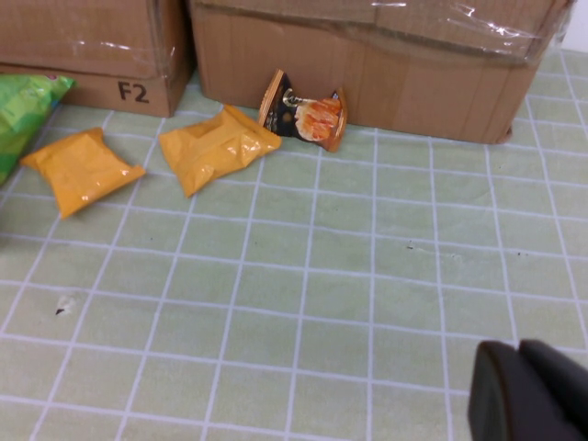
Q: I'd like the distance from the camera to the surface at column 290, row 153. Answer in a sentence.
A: It's 483 mm away.
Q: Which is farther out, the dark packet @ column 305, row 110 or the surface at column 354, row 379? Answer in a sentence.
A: It's the dark packet @ column 305, row 110.
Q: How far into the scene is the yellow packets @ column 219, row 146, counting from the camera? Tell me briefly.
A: Roughly 449 mm.
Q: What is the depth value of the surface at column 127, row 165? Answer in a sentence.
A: Its depth is about 430 mm.
